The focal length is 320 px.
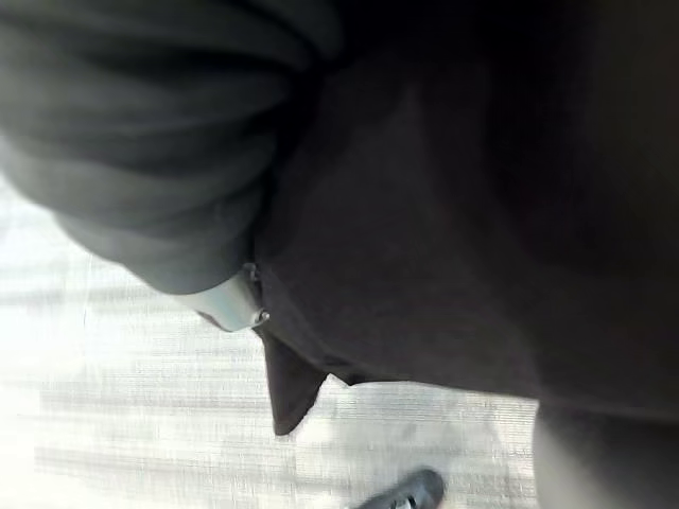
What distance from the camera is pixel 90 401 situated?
0.70 m

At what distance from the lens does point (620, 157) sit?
0.08 m

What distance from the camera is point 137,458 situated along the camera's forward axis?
0.66 m

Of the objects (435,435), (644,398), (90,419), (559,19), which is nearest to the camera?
(559,19)

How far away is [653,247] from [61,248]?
40.51 inches

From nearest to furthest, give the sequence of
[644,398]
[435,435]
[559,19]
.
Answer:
[559,19] → [644,398] → [435,435]

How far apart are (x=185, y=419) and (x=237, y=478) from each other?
155mm

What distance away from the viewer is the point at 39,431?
71.5cm

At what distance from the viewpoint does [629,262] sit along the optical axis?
0.275ft

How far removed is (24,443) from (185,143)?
1.04 m

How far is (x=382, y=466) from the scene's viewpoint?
0.56 m

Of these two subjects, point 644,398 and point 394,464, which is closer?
point 644,398

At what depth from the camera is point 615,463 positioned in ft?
0.37

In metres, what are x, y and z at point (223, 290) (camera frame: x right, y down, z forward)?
(-0.030, 0.006, 0.088)

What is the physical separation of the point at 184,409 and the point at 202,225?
2.312 ft

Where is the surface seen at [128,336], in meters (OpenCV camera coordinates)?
(-0.445, 0.154, 0.706)

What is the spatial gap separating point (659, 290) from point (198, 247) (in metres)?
0.12

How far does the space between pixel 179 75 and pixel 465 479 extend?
0.66 m

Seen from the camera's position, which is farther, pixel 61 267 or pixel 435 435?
pixel 61 267

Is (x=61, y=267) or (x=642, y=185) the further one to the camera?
(x=61, y=267)

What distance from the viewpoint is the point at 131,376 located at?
2.259ft

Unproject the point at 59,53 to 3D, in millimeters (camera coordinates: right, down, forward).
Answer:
(-38, -30, 44)

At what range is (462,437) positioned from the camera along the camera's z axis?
543mm
